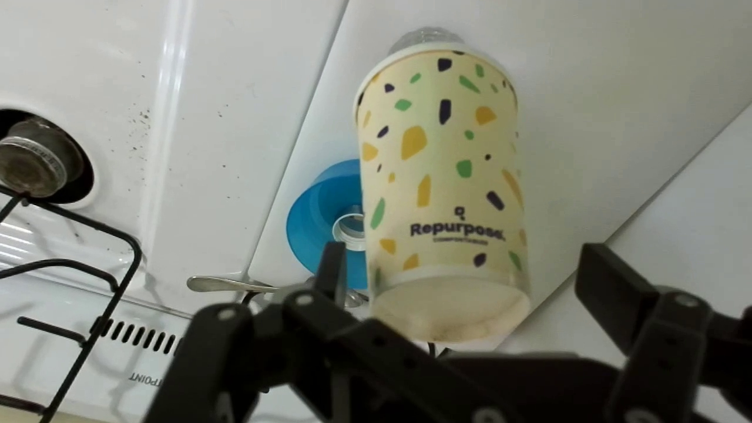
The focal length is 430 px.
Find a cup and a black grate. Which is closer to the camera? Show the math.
Cup: pixel (435, 110), depth ≈ 18.0 cm
Black grate: pixel (103, 325), depth ≈ 41.9 cm
Compare the depths: 18.0 < 41.9
Closer: cup
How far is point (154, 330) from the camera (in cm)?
47.5
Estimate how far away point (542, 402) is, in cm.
8.3
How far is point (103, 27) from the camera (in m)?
0.333
